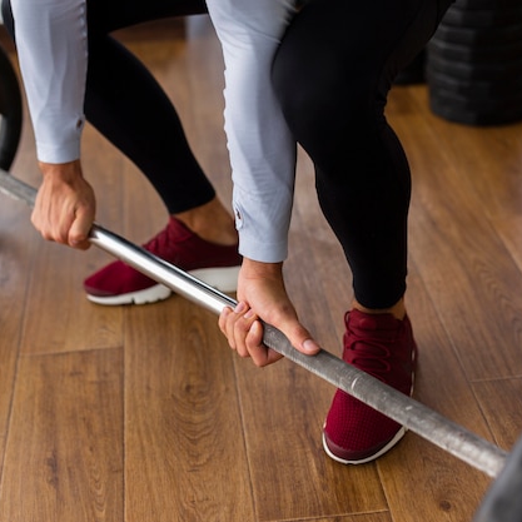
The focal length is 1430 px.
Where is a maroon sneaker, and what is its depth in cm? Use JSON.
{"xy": [174, 253], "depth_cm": 257.0}
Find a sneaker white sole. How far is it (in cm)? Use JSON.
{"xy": [164, 292], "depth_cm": 257.3}
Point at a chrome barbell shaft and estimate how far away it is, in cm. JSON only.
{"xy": [274, 337], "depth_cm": 204.9}
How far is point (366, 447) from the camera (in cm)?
217.5
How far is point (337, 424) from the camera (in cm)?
218.9
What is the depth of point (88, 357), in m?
2.453
